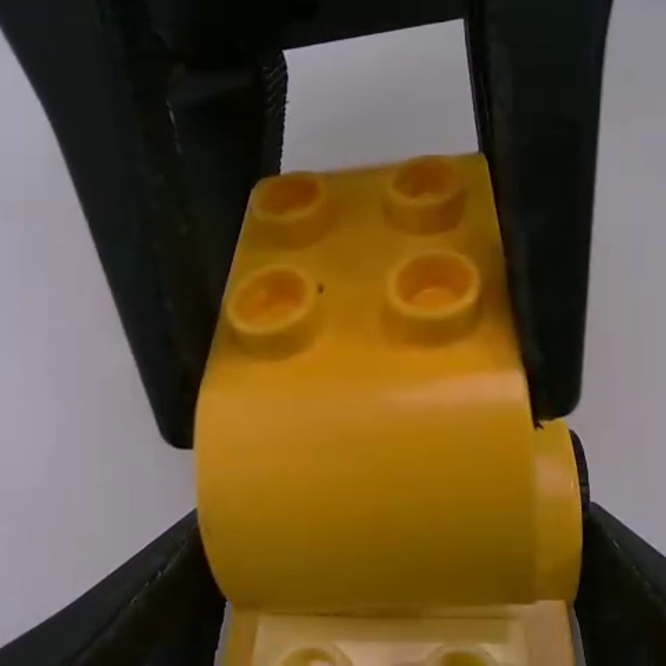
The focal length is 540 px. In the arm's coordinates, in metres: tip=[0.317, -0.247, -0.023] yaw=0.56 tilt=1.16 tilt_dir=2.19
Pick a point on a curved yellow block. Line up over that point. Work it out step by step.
Curved yellow block: at (364, 472)
Spot straight below the gripper: (392, 534)
Error right in the picture ≈ 0.003 m
Error up in the picture ≈ -0.010 m, ignoring height (the point only appears above the landing spot because of the viewpoint)
Picture right, in the arm's axes = (cos(yaw), sin(yaw)) = (cos(0.56), sin(0.56)) = (0.847, 0.531)
Picture up, in the arm's axes = (-sin(yaw), cos(yaw)) = (-0.531, 0.847)
Move = error right × picture right + error up × picture up = 0.003 × (0.847, 0.531) + (-0.010) × (-0.531, 0.847) = (0.008, -0.007) m
Target = tip + move = (0.317, -0.247) + (0.008, -0.007) = (0.325, -0.254) m
Length of the move = √(0.008² + (-0.007)²) = 0.011 m
Lined up before moving (within 0.02 m)? 0.011 < 0.02, so yes
